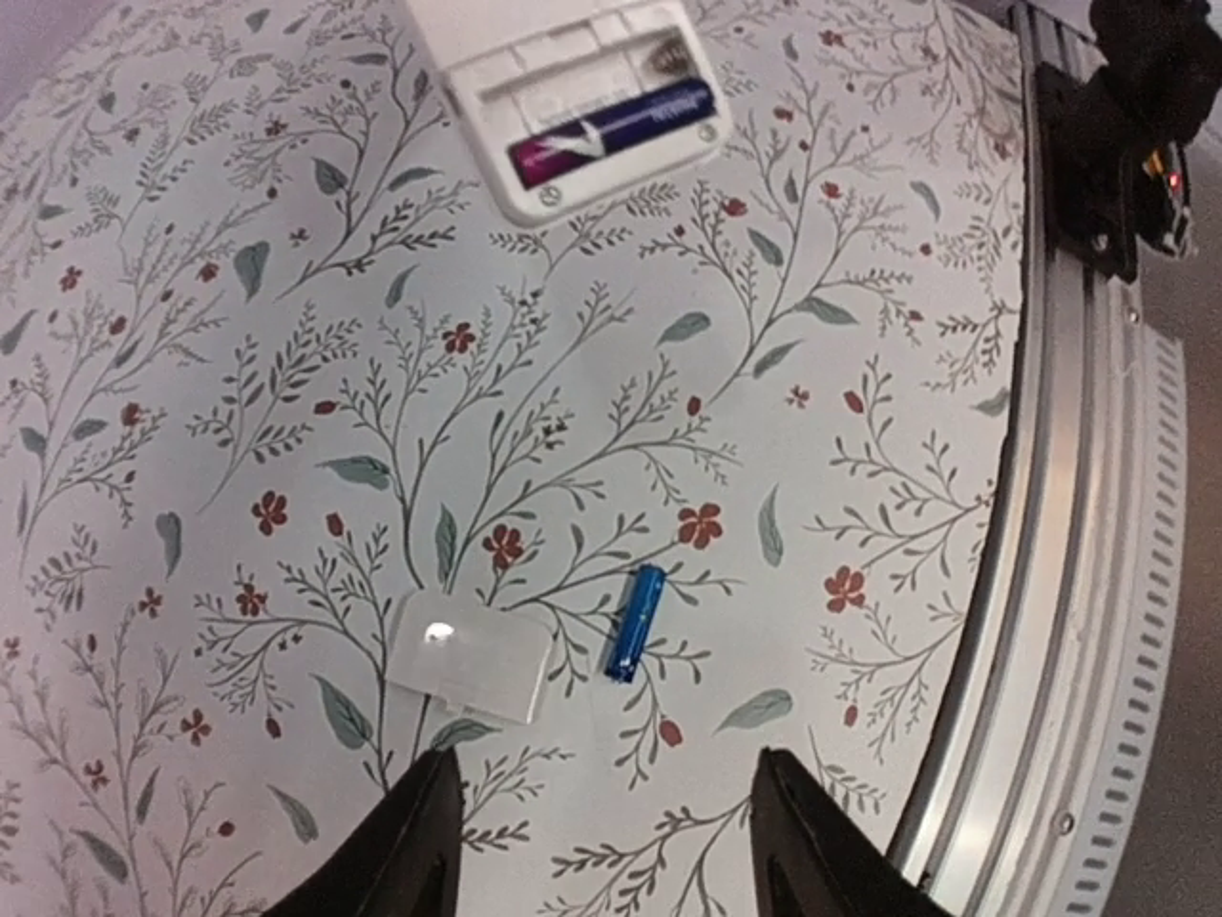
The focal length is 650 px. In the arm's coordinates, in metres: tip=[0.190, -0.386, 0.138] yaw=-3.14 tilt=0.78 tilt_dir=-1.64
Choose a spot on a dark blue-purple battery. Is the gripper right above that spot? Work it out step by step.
Dark blue-purple battery: at (621, 125)
Spot straight below the gripper: (579, 723)
Offset right in the picture ~ 0.001 m
Offset up in the picture ~ 0.116 m
Picture right, in the arm's axes = (cos(yaw), sin(yaw)) = (cos(-3.14), sin(-3.14)) = (-1.000, -0.002)
Picture up, in the arm's axes = (-sin(yaw), cos(yaw)) = (0.002, -1.000)
Move = offset right * picture right + offset up * picture up = 0.001 * (-1.000, -0.002) + 0.116 * (0.002, -1.000) = (-0.001, -0.116) m
New position = tip + move = (0.190, -0.386) + (-0.001, -0.116) = (0.189, -0.502) m
Distance to move = sqrt((-0.001)**2 + (-0.116)**2) = 0.116 m
Lined up (within 0.02 m)? 0.116 >= 0.02, so no
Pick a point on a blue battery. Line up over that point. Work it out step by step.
Blue battery: at (652, 577)
Spot straight below the gripper: (579, 723)
Offset right in the picture ~ 0.025 m
Offset up in the picture ~ 0.053 m
Picture right, in the arm's axes = (cos(yaw), sin(yaw)) = (cos(-3.14), sin(-3.14)) = (-1.000, -0.002)
Picture up, in the arm's axes = (-sin(yaw), cos(yaw)) = (0.002, -1.000)
Move = offset right * picture right + offset up * picture up = 0.025 * (-1.000, -0.002) + 0.053 * (0.002, -1.000) = (-0.025, -0.053) m
New position = tip + move = (0.190, -0.386) + (-0.025, -0.053) = (0.165, -0.439) m
Distance to move = sqrt((-0.025)**2 + (-0.053)**2) = 0.059 m
Already lined up (within 0.02 m)? 0.059 >= 0.02, so no
